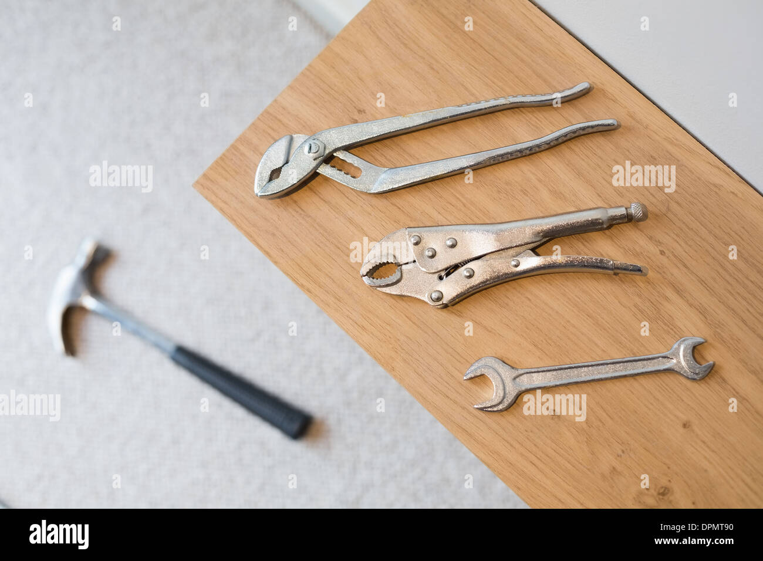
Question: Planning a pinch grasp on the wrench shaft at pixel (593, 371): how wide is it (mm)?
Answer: roughly 12 millimeters

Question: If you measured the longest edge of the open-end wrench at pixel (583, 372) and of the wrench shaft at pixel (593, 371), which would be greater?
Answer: It's the open-end wrench.

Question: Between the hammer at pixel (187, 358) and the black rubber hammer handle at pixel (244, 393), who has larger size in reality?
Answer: The hammer is the bigger object.

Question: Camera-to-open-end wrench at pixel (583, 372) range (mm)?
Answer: The camera is 578 millimeters from the open-end wrench at pixel (583, 372).

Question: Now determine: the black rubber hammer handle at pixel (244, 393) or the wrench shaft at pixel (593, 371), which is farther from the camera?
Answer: I'd go with the black rubber hammer handle.

